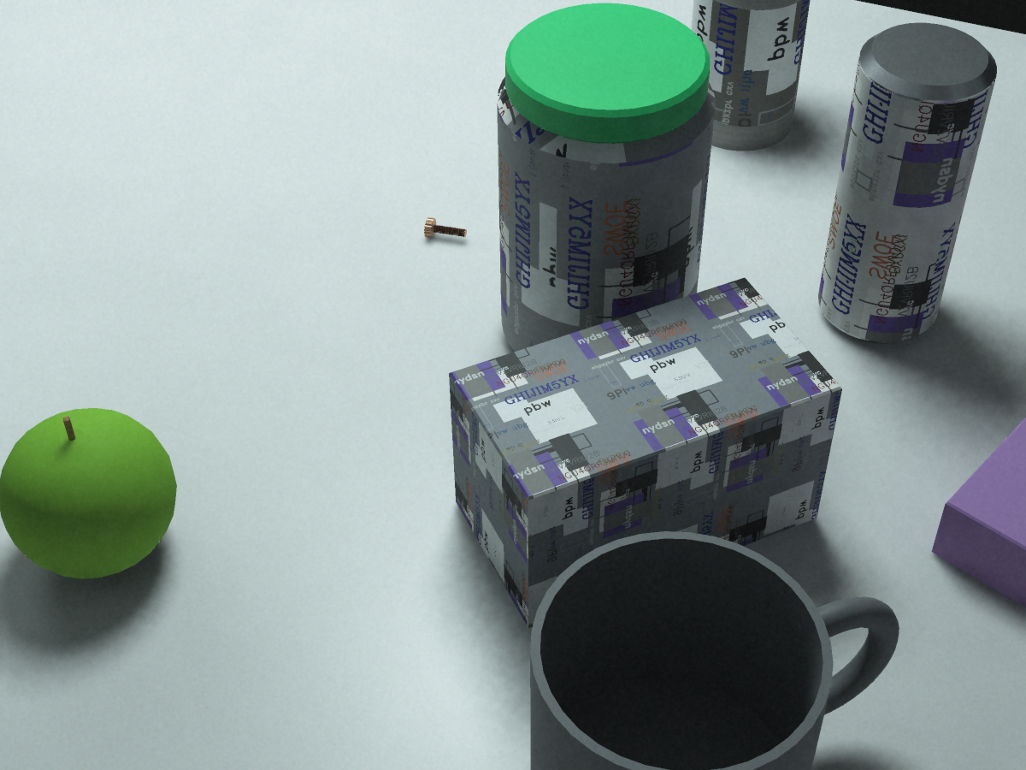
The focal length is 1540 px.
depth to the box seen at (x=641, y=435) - 53.9 centimeters
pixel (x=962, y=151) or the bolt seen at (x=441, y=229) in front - pixel (x=962, y=151)
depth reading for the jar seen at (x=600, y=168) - 57.4 centimeters
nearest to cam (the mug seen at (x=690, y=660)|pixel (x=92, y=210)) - the mug seen at (x=690, y=660)
